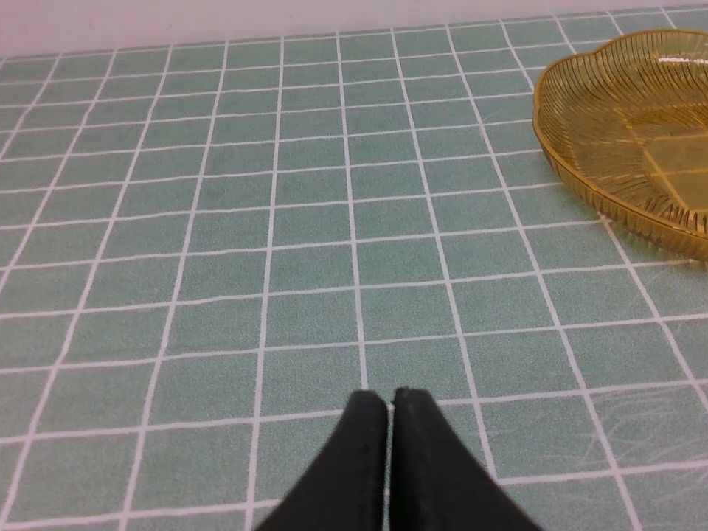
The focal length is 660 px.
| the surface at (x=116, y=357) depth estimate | 12.9 in |
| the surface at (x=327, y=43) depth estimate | 23.2 in |
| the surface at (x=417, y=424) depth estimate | 3.9 in |
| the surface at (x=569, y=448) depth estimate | 10.8 in |
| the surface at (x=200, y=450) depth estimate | 11.3 in |
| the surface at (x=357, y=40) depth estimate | 23.2 in |
